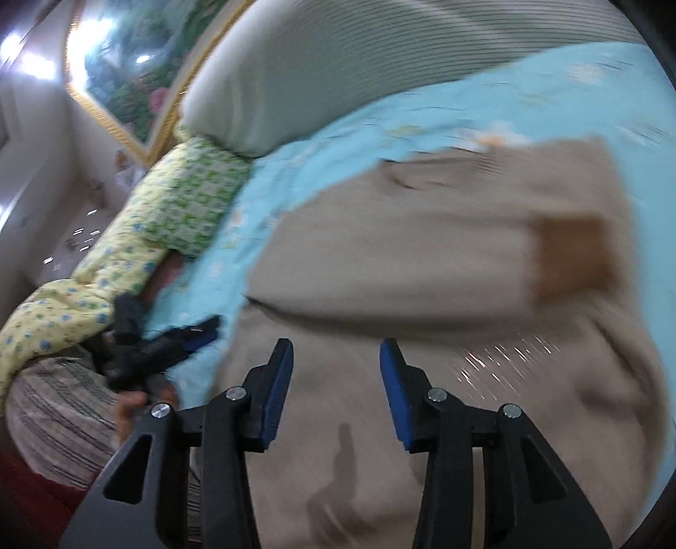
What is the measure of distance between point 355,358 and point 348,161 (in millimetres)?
338

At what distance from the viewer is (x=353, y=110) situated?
0.49m

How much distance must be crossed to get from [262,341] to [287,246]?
0.395 ft

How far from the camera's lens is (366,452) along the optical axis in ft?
0.55

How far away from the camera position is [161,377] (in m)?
0.26

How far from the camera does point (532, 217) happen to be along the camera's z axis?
0.525 ft

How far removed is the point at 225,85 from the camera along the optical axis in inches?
19.20

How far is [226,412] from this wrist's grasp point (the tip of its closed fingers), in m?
0.07

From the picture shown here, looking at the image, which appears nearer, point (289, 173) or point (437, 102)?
point (437, 102)

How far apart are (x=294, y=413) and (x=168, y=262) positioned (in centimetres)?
65.9

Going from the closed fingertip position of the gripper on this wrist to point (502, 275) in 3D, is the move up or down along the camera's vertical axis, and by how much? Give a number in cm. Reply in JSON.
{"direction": "up", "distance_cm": 3.7}

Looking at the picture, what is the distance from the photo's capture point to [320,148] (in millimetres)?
515

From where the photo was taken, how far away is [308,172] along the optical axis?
500 mm

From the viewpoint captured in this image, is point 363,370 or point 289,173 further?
point 289,173

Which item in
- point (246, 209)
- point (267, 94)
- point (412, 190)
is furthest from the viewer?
point (246, 209)

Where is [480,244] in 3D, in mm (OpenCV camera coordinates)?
(113, -24, 177)

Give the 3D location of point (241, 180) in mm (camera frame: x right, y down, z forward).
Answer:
(-281, -288, 720)

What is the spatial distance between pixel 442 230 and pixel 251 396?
0.20 metres

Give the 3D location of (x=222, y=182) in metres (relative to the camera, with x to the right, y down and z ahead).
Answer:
(-0.328, -0.275, 0.689)

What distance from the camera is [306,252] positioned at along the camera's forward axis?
278mm

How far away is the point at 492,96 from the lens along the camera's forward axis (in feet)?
0.90

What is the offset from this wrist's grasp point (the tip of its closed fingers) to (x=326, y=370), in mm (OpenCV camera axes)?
(-8, 52, 104)

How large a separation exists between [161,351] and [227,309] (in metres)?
0.17

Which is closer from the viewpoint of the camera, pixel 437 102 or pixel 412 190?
pixel 412 190

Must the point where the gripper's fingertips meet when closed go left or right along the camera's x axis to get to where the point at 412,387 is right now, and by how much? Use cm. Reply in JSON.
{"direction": "right", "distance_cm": 2.6}

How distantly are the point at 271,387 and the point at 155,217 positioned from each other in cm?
71.8

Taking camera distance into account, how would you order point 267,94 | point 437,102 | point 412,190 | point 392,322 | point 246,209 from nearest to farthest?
point 392,322 → point 412,190 → point 437,102 → point 267,94 → point 246,209
